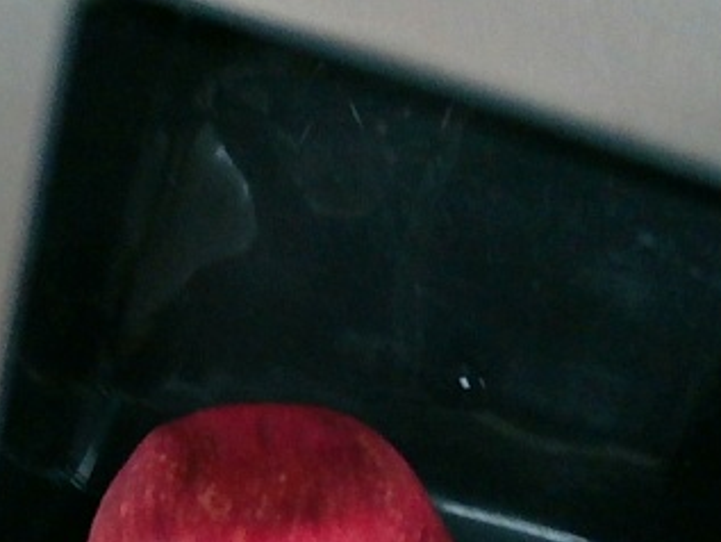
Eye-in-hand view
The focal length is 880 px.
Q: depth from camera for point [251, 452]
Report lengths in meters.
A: 0.145
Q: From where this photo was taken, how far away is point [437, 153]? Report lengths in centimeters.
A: 34.5
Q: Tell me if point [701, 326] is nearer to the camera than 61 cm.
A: yes
